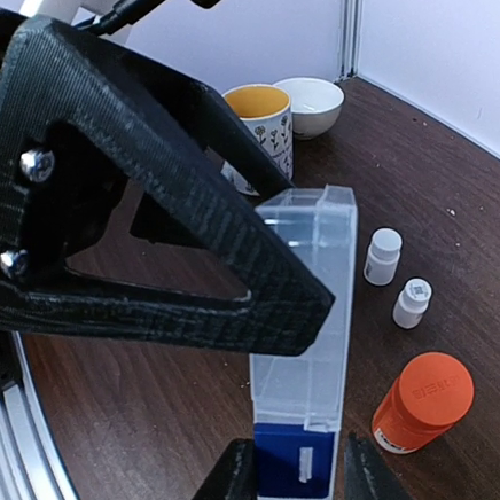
- Suppose you tipped the photo onto its side so its top edge faced right. Which of the orange bottle at pixel <430, 398> or the small white bottle at pixel <384, 250> would sit nearer the right edge?
1: the orange bottle 2: the small white bottle
- 2: the small white bottle
- If an object sitting exactly at the photo's centre swapped places with the orange bottle at pixel <430, 398>, which way would that object move, right or left?
1: right 2: left
- 1: right
- With two side-by-side cameras at this spot, which would have the bigger pixel offset between views: the orange bottle at pixel <430, 398> or the small white bottle at pixel <384, 250>?
1: the orange bottle 2: the small white bottle
- 1: the orange bottle
- The orange bottle at pixel <430, 398> sits toward which compass direction, west or east, if this photo was taken with the camera level and looking south?
1: east 2: west
- 2: west
